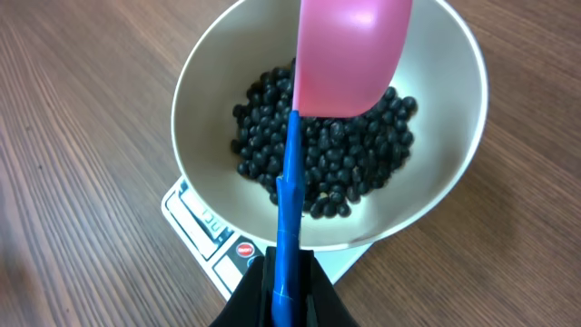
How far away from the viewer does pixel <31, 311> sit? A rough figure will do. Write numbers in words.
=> two hundred eighty-three millimetres
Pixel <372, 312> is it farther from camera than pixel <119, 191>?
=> no
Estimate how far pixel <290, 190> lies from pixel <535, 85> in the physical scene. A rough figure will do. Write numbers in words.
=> two hundred forty-five millimetres
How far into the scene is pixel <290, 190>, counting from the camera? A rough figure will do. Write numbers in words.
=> eighty-nine millimetres
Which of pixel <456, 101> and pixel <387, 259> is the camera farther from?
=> pixel <387, 259>
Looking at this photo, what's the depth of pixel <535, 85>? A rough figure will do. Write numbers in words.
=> two hundred twenty-six millimetres
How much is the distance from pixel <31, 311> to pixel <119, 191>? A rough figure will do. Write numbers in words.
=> one hundred forty millimetres
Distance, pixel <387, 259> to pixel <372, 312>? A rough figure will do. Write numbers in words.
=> thirty-nine millimetres
